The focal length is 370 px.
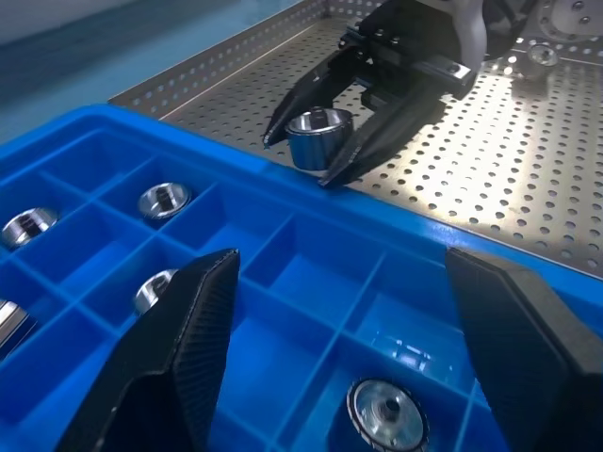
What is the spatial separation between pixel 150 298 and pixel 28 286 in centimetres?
7.4

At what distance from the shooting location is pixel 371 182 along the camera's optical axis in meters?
0.29

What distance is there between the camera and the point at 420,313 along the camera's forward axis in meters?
0.20

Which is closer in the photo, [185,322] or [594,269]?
[185,322]

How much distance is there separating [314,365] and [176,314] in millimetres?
128

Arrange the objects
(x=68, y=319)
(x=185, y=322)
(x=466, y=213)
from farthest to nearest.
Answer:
(x=466, y=213), (x=68, y=319), (x=185, y=322)

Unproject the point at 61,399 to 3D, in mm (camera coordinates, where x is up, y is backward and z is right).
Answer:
(-81, -173, -113)

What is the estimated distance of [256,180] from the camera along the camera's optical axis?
0.698ft

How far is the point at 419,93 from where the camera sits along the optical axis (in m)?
0.19

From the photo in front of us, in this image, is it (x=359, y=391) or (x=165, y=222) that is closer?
(x=359, y=391)

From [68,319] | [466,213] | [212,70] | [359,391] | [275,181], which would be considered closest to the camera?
[359,391]

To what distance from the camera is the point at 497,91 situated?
39.8 centimetres

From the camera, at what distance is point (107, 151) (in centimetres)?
27.1

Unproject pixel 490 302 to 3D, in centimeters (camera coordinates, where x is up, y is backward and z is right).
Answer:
(-1.6, -8.0, 4.2)

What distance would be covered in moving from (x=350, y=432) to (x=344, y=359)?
0.04 m

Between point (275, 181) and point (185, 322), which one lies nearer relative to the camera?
point (185, 322)

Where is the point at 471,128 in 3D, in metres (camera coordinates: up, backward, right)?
(0.096, -0.347, 0.164)

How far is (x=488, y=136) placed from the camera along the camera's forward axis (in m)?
0.34

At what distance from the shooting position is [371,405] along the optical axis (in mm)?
146

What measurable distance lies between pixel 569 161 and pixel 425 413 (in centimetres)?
27.2

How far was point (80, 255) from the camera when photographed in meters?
0.23

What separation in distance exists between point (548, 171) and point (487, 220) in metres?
0.09

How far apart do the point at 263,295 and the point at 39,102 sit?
0.39 metres
